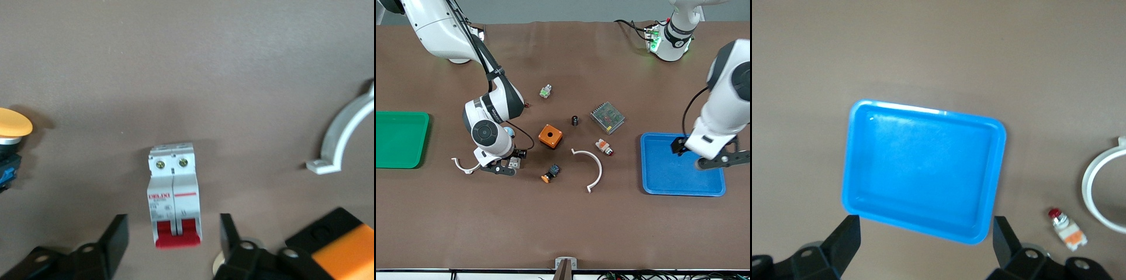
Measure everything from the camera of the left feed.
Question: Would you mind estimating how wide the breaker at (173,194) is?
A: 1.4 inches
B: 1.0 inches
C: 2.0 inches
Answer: A

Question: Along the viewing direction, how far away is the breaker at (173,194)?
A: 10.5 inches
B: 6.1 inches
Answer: B

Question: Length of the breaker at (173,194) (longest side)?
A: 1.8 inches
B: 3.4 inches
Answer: B

